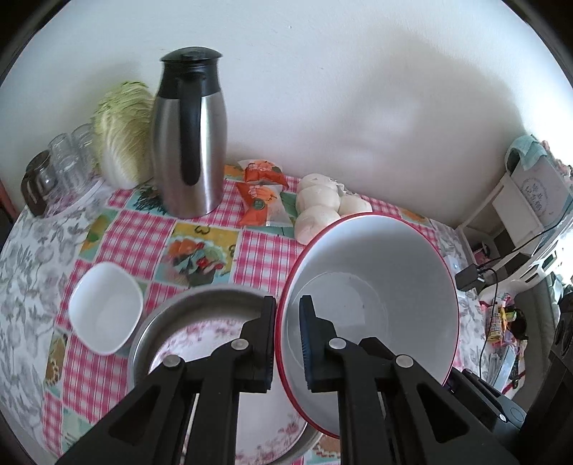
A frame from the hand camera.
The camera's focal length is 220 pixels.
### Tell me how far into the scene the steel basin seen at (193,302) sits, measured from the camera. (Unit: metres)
About 0.236 m.

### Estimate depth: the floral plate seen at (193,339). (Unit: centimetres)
Its depth is about 22.1 cm.

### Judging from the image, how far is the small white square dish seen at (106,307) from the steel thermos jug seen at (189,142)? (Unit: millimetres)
Somewhere around 261 mm.

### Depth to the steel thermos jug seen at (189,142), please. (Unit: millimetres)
Its depth is about 203 mm.

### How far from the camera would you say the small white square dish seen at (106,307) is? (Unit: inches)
Roughly 9.2 in from the viewpoint.

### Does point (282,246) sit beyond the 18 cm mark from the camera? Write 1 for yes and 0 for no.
1

